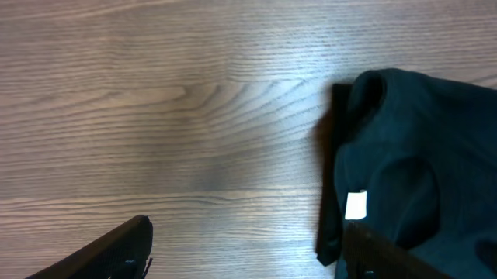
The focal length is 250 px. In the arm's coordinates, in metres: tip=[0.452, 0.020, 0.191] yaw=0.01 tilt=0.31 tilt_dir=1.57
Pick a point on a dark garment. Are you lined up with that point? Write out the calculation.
Dark garment: at (415, 142)
Spot straight below the gripper: (248, 145)
Error right in the image ≈ 0.188 m
Error up in the image ≈ 0.005 m
Image right, in the arm's axes = (cos(yaw), sin(yaw)) = (cos(0.01), sin(0.01)) = (1.000, 0.010)
Image up, in the arm's axes = (-sin(yaw), cos(yaw)) = (-0.010, 1.000)
Move = error right × image right + error up × image up = 0.188 × (1.000, 0.010) + 0.005 × (-0.010, 1.000) = (0.188, 0.007) m
Target = tip + move = (0.452, 0.020) + (0.188, 0.007) = (0.640, 0.027) m
Length of the move = √(0.188² + 0.007²) = 0.188 m
Lined up (within 0.02 m)? 0.188 ≥ 0.02, so no
